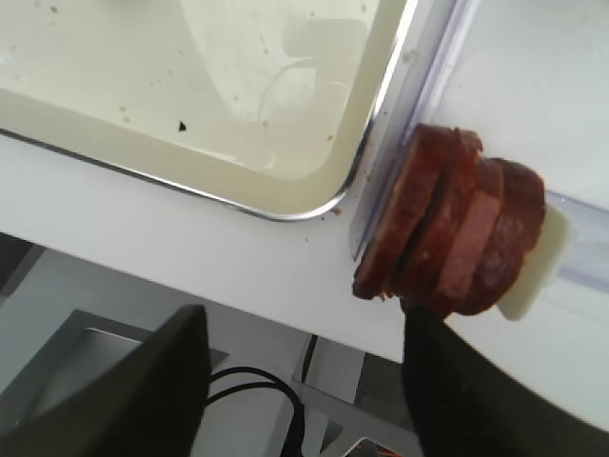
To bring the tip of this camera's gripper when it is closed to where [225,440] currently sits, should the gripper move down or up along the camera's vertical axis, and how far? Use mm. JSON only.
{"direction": "down", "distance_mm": 159}

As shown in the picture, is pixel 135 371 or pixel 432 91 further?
pixel 432 91

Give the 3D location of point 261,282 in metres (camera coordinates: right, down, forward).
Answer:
(-0.022, 0.033, 0.226)

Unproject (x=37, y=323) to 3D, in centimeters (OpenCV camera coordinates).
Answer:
(-25.2, 10.2, 43.8)

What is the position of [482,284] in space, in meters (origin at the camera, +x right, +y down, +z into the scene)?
(0.058, 0.023, 0.154)

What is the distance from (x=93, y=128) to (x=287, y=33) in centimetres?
9.0

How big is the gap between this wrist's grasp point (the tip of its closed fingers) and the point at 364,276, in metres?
0.036

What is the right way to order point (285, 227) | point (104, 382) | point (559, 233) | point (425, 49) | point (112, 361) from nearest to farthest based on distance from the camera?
point (104, 382) → point (559, 233) → point (425, 49) → point (285, 227) → point (112, 361)

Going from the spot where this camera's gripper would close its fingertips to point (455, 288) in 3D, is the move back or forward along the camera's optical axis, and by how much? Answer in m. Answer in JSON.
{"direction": "forward", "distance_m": 0.028}

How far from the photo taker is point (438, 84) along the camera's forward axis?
188 mm

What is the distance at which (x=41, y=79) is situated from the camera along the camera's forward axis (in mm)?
198

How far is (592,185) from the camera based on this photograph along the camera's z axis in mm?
196

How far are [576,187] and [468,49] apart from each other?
0.075 metres

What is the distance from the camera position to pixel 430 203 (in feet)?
0.458

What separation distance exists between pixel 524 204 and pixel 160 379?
12.2 cm

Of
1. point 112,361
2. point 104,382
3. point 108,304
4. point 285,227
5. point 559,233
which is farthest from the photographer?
point 108,304

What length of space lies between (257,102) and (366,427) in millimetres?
251

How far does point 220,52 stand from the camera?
189 mm

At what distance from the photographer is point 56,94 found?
20.0 centimetres

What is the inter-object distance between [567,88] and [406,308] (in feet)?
0.357

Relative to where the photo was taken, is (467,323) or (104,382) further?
(467,323)

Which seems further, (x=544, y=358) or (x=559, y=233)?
(x=544, y=358)

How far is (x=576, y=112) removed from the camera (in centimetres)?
18.7

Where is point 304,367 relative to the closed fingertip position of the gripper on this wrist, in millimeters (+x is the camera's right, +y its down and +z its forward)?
(-2, 135, 391)

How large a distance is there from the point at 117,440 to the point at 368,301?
0.558 feet

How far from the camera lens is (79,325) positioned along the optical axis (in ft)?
1.419

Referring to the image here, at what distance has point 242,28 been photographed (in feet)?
0.605
